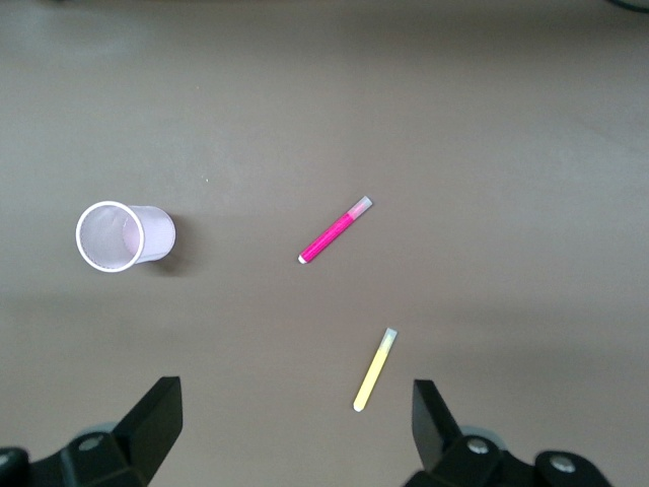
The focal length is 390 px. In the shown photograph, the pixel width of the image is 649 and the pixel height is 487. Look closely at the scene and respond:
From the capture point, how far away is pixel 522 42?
0.54 meters

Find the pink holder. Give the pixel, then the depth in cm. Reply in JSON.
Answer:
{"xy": [122, 236], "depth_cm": 56.6}

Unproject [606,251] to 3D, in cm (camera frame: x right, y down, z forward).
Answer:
(39.7, 0.9, 55.1)

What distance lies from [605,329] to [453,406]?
0.24 m

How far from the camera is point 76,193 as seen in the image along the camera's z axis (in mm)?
599

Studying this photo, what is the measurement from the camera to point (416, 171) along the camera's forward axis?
562 mm

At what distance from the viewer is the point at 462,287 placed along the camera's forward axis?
0.57 meters

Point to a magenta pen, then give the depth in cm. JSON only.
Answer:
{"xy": [335, 230], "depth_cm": 57.0}

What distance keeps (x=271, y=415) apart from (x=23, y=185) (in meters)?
0.52

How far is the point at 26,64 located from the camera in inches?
23.22

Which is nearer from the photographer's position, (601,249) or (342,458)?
(601,249)

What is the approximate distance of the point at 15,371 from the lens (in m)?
0.62

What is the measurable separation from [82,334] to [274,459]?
1.179ft

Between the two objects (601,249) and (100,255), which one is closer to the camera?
(100,255)

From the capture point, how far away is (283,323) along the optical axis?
0.59m

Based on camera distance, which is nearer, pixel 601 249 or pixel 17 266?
pixel 601 249

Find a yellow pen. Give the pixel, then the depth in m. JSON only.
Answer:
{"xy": [374, 370], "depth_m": 0.580}

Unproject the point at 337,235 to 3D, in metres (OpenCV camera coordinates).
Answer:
(0.015, -0.013, 0.576)

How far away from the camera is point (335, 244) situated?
0.58m

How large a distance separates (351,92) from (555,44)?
0.29 meters
